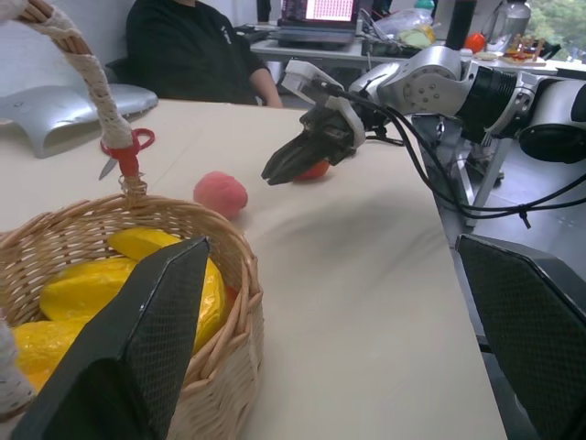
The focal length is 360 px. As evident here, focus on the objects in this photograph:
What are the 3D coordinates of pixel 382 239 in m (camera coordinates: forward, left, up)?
(0.427, -0.109, -0.020)

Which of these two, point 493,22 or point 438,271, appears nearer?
point 438,271

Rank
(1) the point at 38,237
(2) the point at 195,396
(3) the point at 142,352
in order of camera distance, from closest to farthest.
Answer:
1. (3) the point at 142,352
2. (2) the point at 195,396
3. (1) the point at 38,237

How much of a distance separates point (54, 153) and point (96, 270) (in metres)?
0.436

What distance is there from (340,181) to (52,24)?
42.1 centimetres

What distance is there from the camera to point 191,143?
2.157 feet

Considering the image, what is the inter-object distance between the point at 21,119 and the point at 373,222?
0.649 m

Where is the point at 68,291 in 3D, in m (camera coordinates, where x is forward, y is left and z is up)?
(0.281, 0.173, -0.054)

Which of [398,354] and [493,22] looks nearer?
[398,354]

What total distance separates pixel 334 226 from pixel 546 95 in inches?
9.88

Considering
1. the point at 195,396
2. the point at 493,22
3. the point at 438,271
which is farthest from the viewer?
the point at 493,22

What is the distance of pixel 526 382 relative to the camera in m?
0.073

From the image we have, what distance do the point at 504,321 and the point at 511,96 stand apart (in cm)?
34.2

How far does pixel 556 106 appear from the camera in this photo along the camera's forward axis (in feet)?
1.055

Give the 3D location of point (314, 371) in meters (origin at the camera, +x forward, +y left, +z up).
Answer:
(0.287, -0.020, -0.119)

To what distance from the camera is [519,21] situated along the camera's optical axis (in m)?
1.372

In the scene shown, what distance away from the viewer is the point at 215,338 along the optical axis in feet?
0.583

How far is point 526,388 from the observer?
0.238ft

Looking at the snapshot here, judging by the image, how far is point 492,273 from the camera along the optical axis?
8.4 centimetres

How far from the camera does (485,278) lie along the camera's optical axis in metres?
0.088

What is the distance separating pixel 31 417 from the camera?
51 millimetres

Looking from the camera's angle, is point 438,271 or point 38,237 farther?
point 438,271

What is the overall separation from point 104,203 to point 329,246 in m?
0.234
